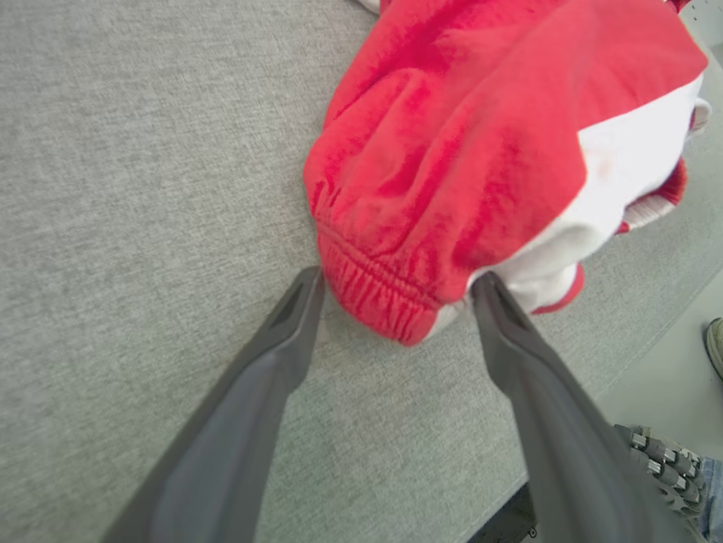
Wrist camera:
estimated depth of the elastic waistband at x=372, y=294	103 millimetres
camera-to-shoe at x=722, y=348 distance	716 millimetres
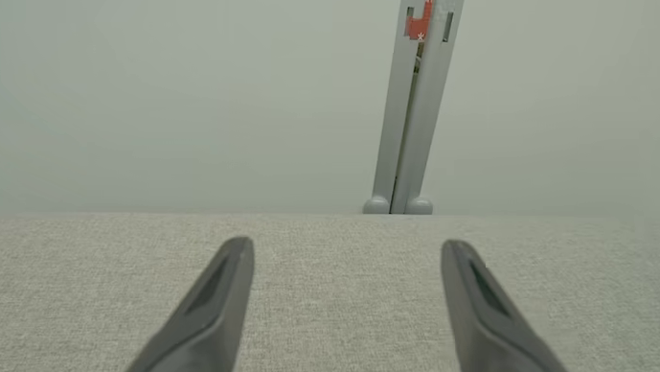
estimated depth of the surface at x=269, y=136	647 millimetres
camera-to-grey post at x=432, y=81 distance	652 millimetres
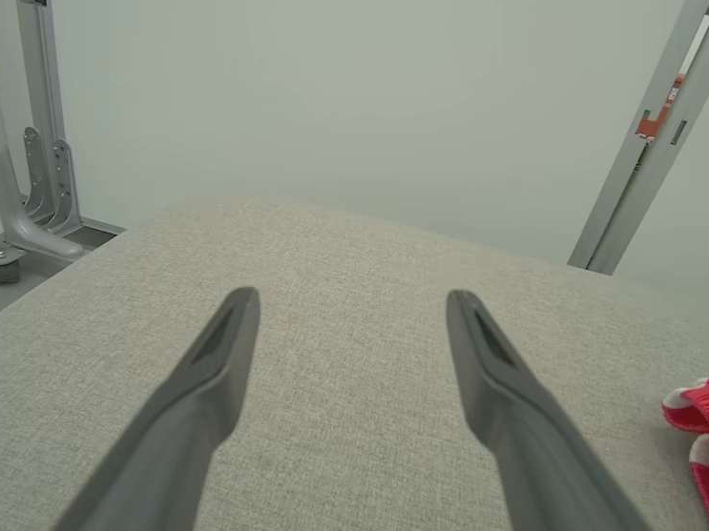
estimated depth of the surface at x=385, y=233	477 millimetres
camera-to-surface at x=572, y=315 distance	388 millimetres
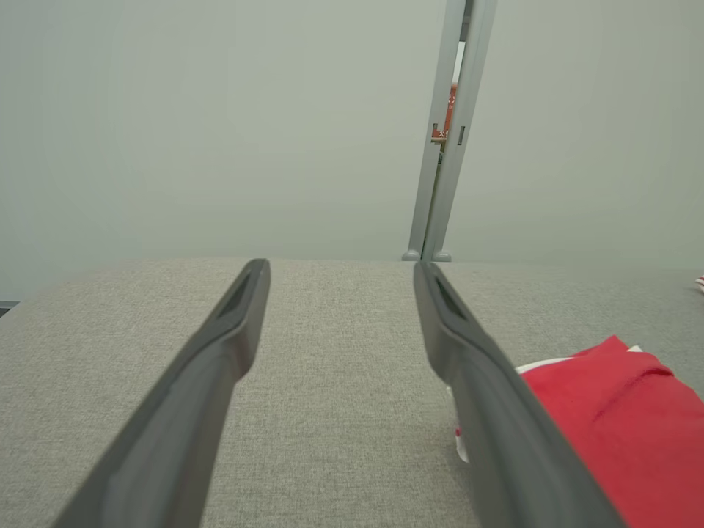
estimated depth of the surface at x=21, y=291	750 millimetres
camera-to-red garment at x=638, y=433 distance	202 millimetres
